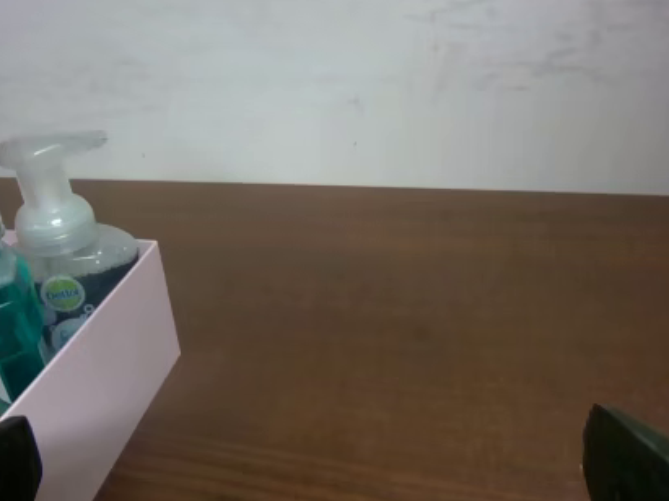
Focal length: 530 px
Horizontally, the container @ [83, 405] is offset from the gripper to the left.
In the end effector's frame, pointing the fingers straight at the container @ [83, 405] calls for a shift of 104 mm to the left and 108 mm down.
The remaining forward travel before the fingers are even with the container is 136 mm.
